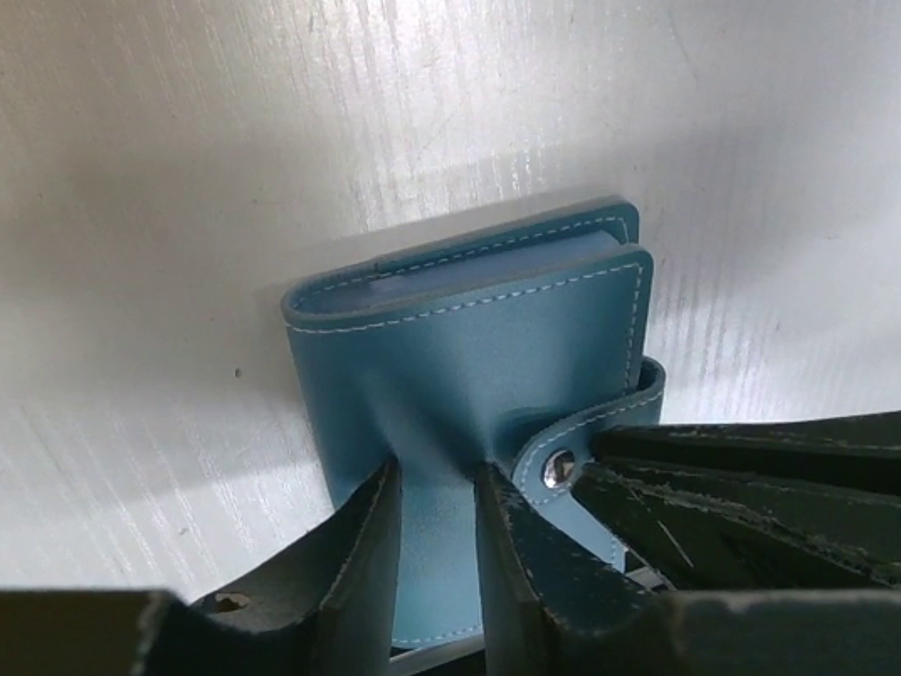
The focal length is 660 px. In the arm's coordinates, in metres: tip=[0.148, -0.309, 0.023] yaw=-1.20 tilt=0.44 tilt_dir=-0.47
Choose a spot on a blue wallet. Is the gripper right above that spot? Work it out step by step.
Blue wallet: at (451, 355)
Going straight down, the gripper lands at: (435, 473)
Gap right in the picture ≈ 0.003 m
Gap up in the picture ≈ 0.031 m
Picture right, in the arm's axes = (cos(yaw), sin(yaw)) = (cos(-1.20), sin(-1.20)) = (0.362, -0.932)
Picture up, in the arm's axes = (-sin(yaw), cos(yaw)) = (0.932, 0.362)
Move = gap right × picture right + gap up × picture up = 0.003 × (0.362, -0.932) + 0.031 × (0.932, 0.362) = (0.030, 0.008) m
Goal = tip + move = (0.148, -0.309) + (0.030, 0.008) = (0.178, -0.301) m
Distance to move = √(0.030² + 0.008²) = 0.031 m
Lined up (within 0.02 m)? 0.031 ≥ 0.02, so no
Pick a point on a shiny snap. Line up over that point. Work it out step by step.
Shiny snap: at (560, 464)
Going straight down, the gripper lands at: (435, 473)
Gap right in the picture ≈ 0.030 m
Gap up in the picture ≈ -0.003 m
Picture right, in the arm's axes = (cos(yaw), sin(yaw)) = (cos(-1.20), sin(-1.20)) = (0.362, -0.932)
Picture up, in the arm's axes = (-sin(yaw), cos(yaw)) = (0.932, 0.362)
Move = gap right × picture right + gap up × picture up = 0.030 × (0.362, -0.932) + (-0.003) × (0.932, 0.362) = (0.008, -0.029) m
Goal = tip + move = (0.148, -0.309) + (0.008, -0.029) = (0.156, -0.338) m
Distance to move = √(0.008² + (-0.029)²) = 0.030 m
Lined up before moving (within 0.02 m)? 0.030 ≥ 0.02, so no
